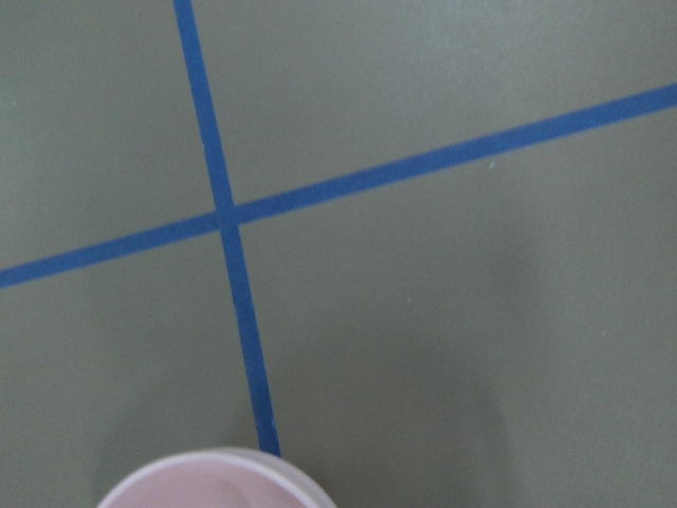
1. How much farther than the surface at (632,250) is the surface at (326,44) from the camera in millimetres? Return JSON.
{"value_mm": 36}
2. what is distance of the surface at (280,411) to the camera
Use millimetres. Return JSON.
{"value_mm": 260}
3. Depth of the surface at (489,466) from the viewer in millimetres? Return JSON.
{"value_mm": 238}
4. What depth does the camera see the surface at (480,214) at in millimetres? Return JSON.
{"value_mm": 248}
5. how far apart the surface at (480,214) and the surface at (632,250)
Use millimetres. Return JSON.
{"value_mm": 72}
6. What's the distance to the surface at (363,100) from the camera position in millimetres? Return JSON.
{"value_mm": 264}
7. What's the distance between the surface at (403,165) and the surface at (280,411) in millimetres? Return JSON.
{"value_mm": 146}
